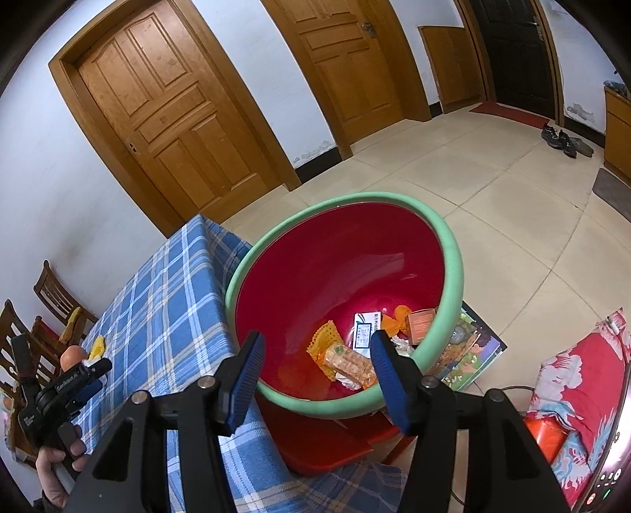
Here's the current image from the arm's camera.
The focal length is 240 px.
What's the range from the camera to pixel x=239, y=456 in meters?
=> 0.121
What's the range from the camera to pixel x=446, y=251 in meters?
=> 0.167
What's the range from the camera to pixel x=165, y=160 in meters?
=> 1.307
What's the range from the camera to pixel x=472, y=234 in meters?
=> 0.793
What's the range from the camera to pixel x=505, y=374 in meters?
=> 0.467
